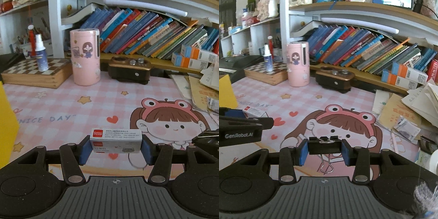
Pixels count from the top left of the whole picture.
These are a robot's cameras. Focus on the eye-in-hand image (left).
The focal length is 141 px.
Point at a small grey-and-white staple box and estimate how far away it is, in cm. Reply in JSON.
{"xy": [115, 140], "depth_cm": 12.9}
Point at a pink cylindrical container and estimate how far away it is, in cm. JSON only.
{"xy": [85, 57], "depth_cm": 35.4}
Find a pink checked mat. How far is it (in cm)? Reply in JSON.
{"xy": [71, 104], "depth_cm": 33.5}
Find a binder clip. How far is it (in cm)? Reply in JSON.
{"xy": [211, 136], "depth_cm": 14.2}
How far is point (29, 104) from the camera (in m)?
0.327
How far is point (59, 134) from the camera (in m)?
0.256
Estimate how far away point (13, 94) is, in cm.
35.9
